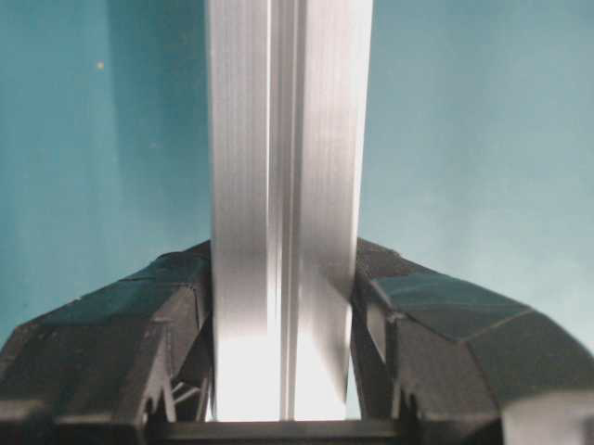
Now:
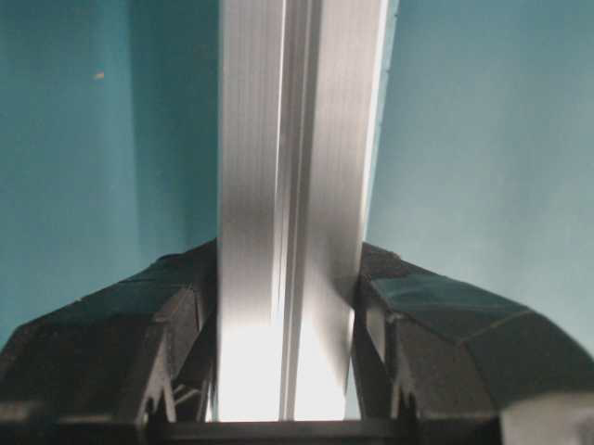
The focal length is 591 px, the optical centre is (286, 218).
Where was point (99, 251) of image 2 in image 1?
[107, 203]
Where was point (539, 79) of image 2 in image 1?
[471, 35]
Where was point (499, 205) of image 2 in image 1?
[446, 147]
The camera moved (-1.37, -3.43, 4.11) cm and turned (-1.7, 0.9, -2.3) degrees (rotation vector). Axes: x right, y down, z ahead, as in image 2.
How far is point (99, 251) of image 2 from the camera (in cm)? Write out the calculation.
Match in image 1: (107, 203)
Lens distortion: small
Corrected for the turn = (107, 203) rotated by (1.7, -0.9, 2.3) degrees = (98, 178)
Parallax in y = 178 - 251 = -73 px
Pixels from centre = 178 - 218 = -40 px
Depth = (focal length * move down - pixels from centre * move ahead) / parallax = (591 * (-3.43) - (-40) * 4.11) / (-73) = (-2027.13 - (-164.4)) / (-73) = -1862.73 / (-73) = 25.5 cm
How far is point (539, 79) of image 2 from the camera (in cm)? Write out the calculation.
Match in image 1: (471, 35)
Lens distortion: small
Corrected for the turn = (471, 35) rotated by (1.7, -0.9, 2.3) degrees = (470, 24)
Parallax in x = 470 - 539 = -69 px
Pixels from centre = 470 - 286 = 184 px
Depth = (focal length * move right - pixels from centre * move ahead) / parallax = (591 * (-1.37) - 184 * 4.11) / (-69) = (-809.67 - 756.24) / (-69) = -1565.91 / (-69) = 22.7 cm
